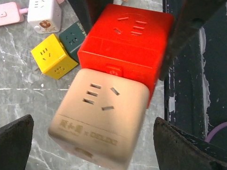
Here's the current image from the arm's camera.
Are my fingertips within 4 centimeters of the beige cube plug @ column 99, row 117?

yes

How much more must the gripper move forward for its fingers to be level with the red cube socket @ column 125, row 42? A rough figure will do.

4 centimeters

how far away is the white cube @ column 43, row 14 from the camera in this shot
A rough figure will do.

41 centimeters

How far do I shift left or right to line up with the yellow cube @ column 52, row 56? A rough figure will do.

left 9 centimeters

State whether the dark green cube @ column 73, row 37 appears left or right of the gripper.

left

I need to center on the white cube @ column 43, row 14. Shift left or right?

left

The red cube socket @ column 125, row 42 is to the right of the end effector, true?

yes

